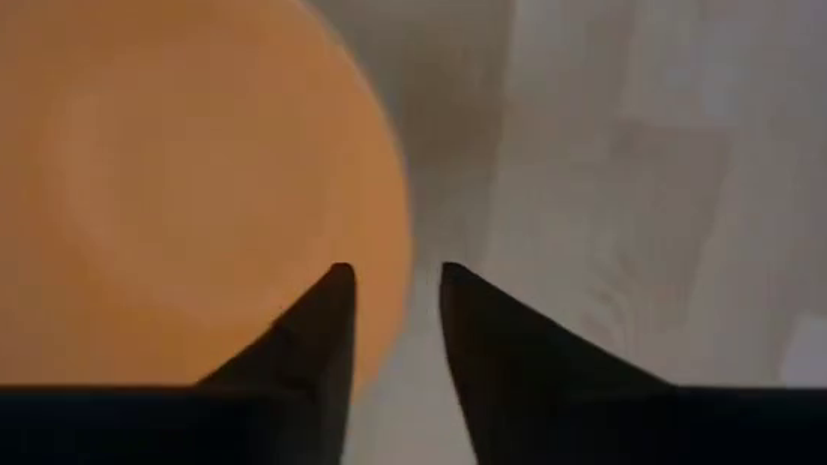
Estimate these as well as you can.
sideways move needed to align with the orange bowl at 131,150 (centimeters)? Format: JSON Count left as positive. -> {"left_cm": 10.2}
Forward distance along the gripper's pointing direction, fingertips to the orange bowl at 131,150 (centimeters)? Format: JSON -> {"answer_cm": 9.3}
